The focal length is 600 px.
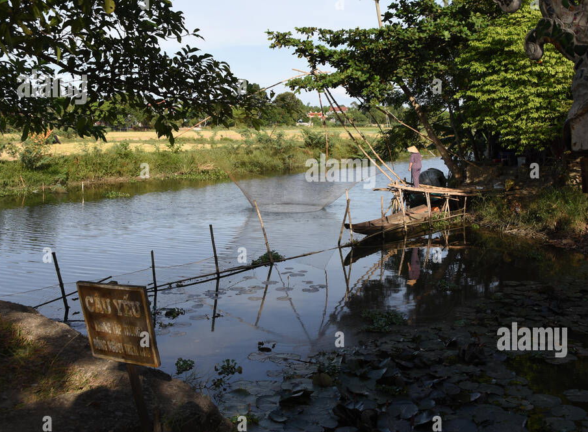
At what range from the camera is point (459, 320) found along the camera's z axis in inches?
423

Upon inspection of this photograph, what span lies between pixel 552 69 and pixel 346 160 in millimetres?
14490

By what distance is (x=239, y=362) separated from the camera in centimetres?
916

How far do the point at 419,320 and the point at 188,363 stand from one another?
4508mm

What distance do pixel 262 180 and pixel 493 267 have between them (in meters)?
6.62

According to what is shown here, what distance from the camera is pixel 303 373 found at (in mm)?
8533

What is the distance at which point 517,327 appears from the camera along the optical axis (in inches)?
389

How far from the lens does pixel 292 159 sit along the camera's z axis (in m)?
43.7

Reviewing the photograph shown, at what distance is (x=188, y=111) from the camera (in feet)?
21.8

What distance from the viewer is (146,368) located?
6445mm

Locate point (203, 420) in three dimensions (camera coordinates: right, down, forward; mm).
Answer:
(-791, 1813, 5452)

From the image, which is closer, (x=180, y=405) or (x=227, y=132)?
(x=180, y=405)

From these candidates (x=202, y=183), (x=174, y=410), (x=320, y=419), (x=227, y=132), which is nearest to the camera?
(x=174, y=410)

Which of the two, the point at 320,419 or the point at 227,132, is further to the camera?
the point at 227,132

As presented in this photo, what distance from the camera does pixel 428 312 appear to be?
1173 centimetres

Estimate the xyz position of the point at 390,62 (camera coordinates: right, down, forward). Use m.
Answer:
(3.60, -5.71, 22.00)

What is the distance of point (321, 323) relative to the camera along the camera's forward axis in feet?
36.9

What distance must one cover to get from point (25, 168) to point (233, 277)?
20.2 m

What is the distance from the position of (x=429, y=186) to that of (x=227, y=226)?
741cm

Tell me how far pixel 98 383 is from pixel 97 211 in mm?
20079

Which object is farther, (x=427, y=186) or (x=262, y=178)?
(x=427, y=186)

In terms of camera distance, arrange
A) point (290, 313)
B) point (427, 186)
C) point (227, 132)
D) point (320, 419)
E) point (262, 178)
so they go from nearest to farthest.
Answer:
point (320, 419) < point (290, 313) < point (262, 178) < point (427, 186) < point (227, 132)

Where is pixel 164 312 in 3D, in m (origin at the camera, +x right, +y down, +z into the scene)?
(-2.48, 1.86, 11.86)
